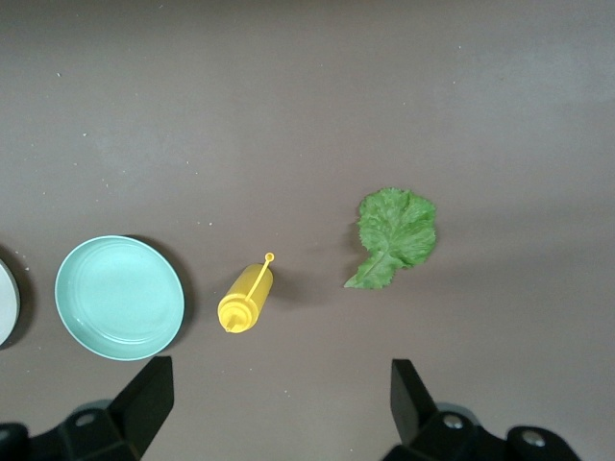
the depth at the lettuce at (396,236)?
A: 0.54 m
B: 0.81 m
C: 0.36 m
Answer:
A
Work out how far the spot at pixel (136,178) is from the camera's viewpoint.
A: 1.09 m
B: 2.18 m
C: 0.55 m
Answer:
C
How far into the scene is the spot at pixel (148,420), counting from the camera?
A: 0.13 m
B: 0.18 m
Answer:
A
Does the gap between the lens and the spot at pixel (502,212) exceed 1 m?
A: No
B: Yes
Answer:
A
